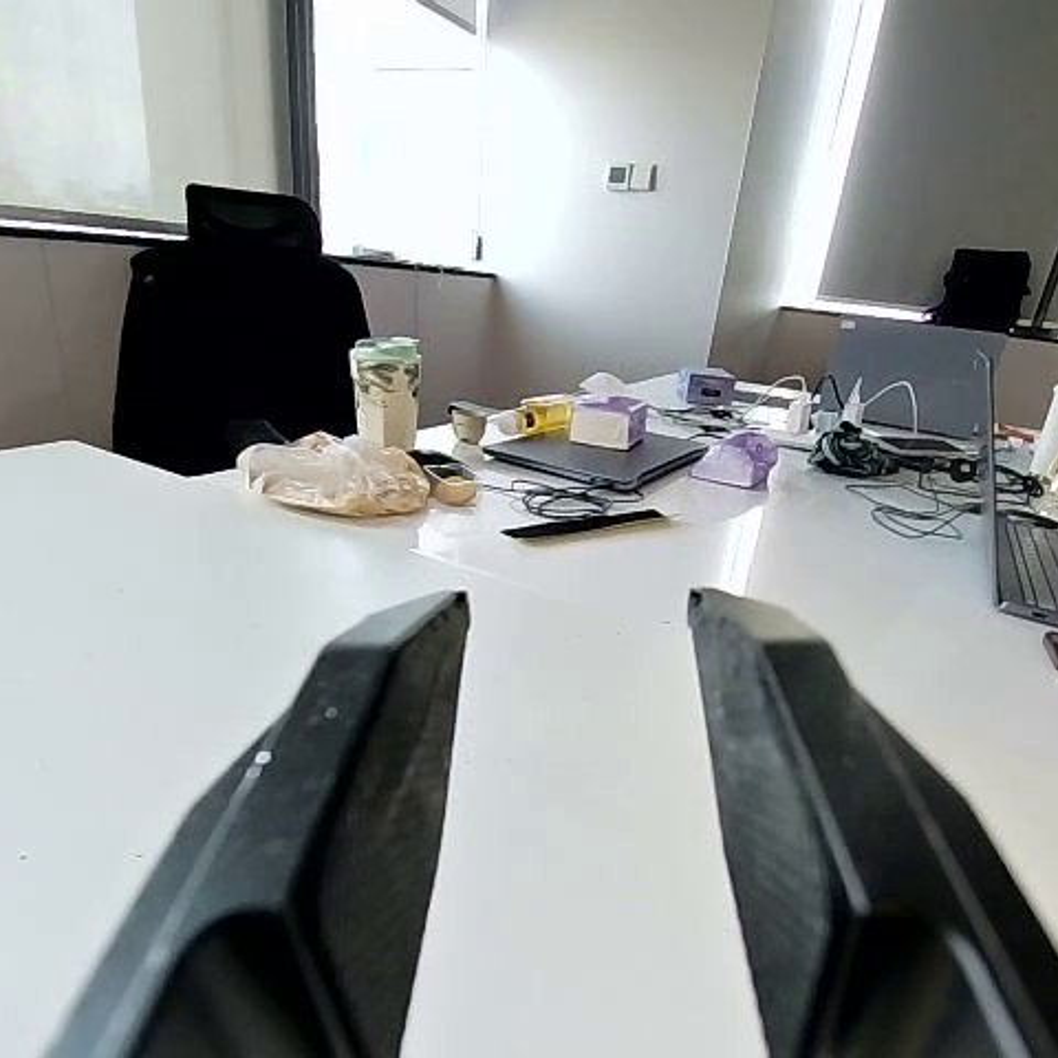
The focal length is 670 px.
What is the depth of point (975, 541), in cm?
80.0
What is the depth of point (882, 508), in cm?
88.6
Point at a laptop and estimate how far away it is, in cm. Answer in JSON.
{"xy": [545, 452], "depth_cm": 90.7}
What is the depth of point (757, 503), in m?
0.856
